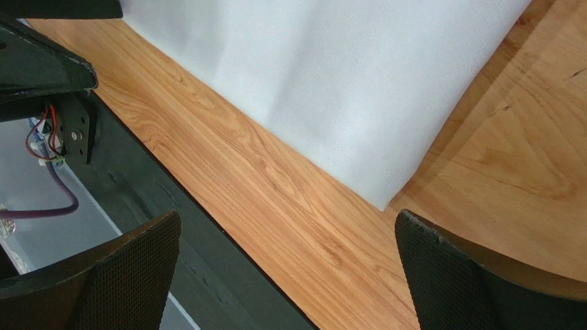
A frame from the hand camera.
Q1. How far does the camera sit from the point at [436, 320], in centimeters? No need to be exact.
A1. approx. 11 centimeters

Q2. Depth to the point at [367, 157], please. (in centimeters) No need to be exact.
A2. approx. 17 centimeters

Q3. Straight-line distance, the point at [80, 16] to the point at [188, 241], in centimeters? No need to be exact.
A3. approx. 18 centimeters

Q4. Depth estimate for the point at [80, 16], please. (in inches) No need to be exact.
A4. approx. 9 inches

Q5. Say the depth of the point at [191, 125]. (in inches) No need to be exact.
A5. approx. 10 inches

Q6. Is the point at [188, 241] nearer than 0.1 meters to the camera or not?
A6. no

